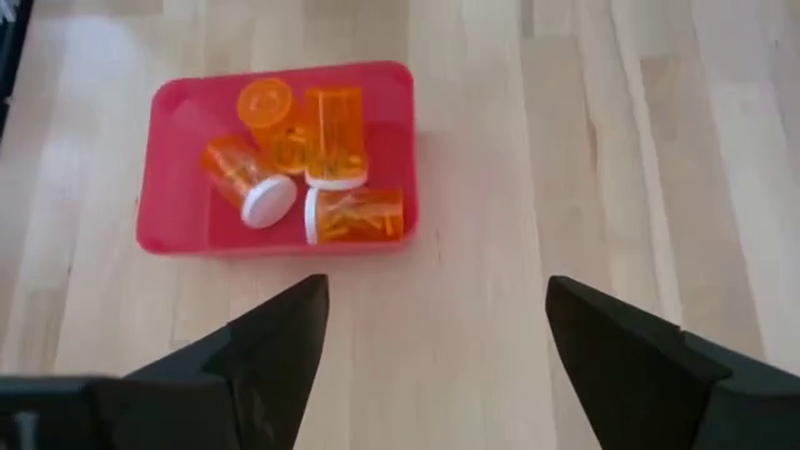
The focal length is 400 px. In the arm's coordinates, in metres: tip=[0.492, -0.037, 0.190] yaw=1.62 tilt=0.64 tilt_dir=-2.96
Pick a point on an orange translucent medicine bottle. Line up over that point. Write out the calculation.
Orange translucent medicine bottle: at (259, 191)
Going straight down, the gripper lands at: (440, 322)
Error right in the image ≈ -0.121 m
Error up in the image ≈ 0.085 m
Image right, in the arm's axes = (cos(yaw), sin(yaw)) = (cos(1.62), sin(1.62)) = (-0.049, 0.999)
Image up, in the arm's axes = (-sin(yaw), cos(yaw)) = (-0.999, -0.049)
Move = error right * image right + error up * image up = -0.121 * (-0.049, 0.999) + 0.085 * (-0.999, -0.049) = (-0.079, -0.125) m
Target = tip + move = (0.492, -0.037) + (-0.079, -0.125) = (0.413, -0.162) m
Length of the move = sqrt((-0.079)^2 + (-0.125)^2) = 0.148 m
Lined up before the move (within 0.02 m)? 0.148 >= 0.02, so no
